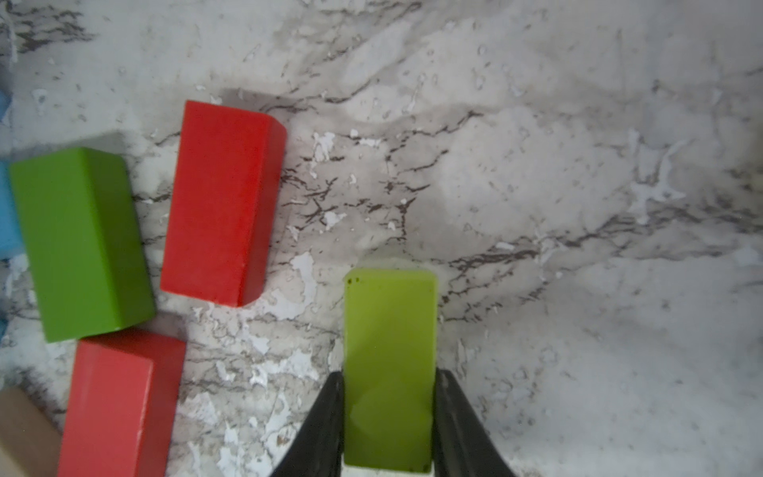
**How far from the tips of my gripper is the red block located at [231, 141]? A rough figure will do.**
4 inches.

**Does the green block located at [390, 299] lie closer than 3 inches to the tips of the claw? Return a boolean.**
True

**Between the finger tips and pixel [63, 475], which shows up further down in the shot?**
Pixel [63, 475].

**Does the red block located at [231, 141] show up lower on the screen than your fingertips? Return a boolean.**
False.

